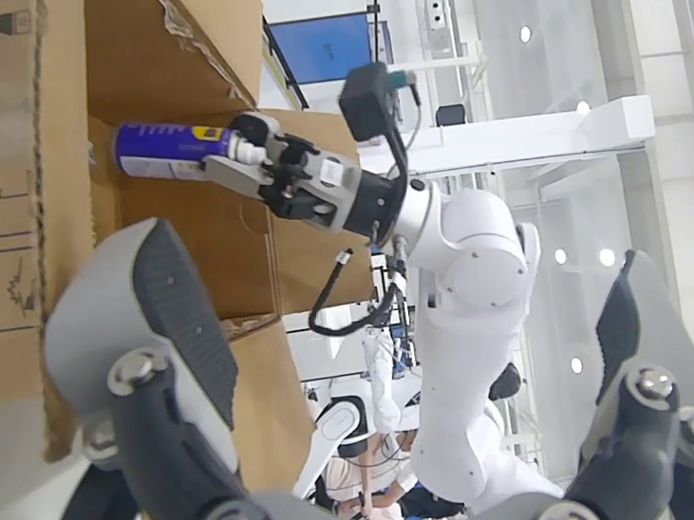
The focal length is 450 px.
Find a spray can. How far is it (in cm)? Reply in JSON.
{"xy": [145, 148], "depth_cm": 38.1}
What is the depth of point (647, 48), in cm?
463.2
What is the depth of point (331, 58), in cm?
433.1
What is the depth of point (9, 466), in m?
0.302
